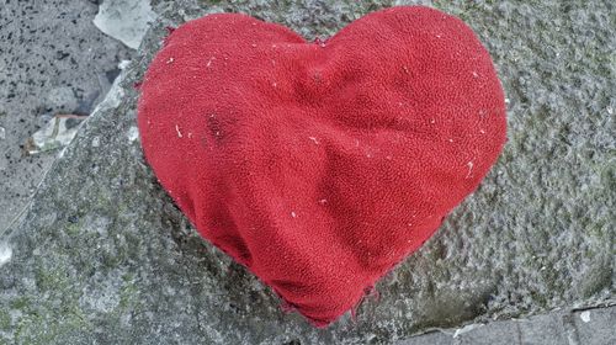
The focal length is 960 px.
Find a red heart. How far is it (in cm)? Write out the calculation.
Location: (320, 142)
Opposite edges: (145, 154), (503, 129)
Size in the image = √((503 - 145)² + (154 - 129)²) = 359 px
Real size ≈ 24.5 cm
Distance from the camera = focal length × real size / size in the image = 960 × 24.5 / 359 = 65.5 cm
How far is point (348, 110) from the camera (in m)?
0.657
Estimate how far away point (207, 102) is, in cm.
63.2
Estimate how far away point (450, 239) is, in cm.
84.2
